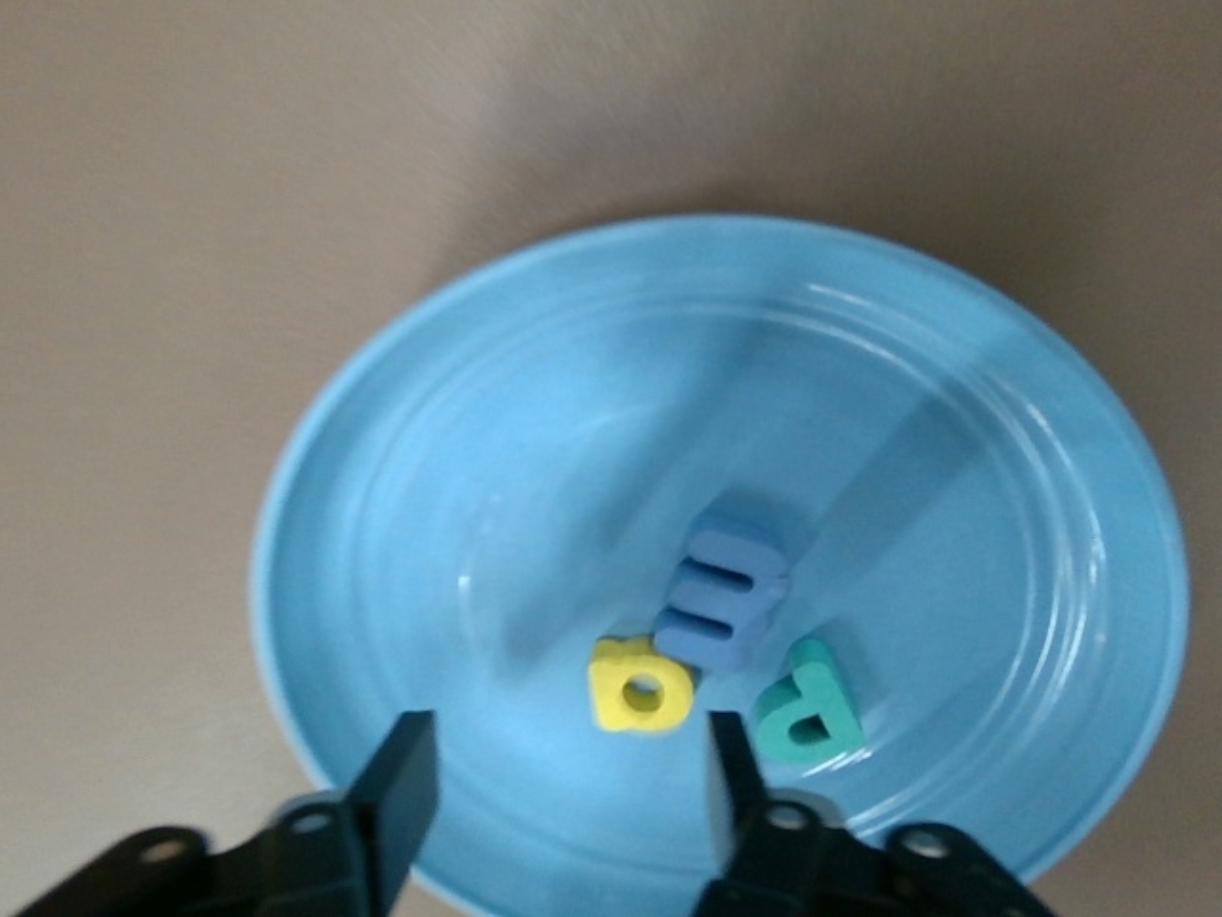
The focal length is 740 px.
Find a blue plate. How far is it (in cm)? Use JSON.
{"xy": [493, 486], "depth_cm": 16.9}
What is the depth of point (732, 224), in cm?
12.3
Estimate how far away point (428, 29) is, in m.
0.137
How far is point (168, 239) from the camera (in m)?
0.157
